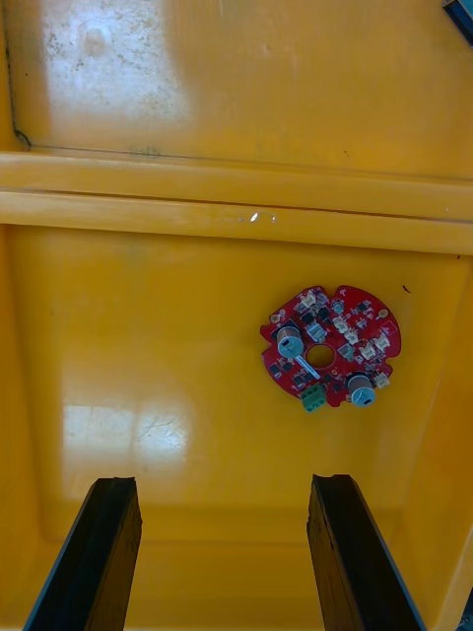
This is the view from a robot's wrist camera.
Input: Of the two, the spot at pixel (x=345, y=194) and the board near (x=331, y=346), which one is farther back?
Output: The board near (x=331, y=346)
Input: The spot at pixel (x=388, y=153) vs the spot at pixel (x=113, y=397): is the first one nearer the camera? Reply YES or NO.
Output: YES
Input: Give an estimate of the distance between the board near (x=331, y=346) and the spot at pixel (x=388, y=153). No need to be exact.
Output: ~13 centimetres
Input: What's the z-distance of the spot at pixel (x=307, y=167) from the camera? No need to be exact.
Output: ~23 centimetres
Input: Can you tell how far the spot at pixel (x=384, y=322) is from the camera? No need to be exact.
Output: ~25 centimetres
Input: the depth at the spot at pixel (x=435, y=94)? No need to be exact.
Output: ~22 centimetres
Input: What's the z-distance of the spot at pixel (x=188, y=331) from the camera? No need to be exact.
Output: ~27 centimetres
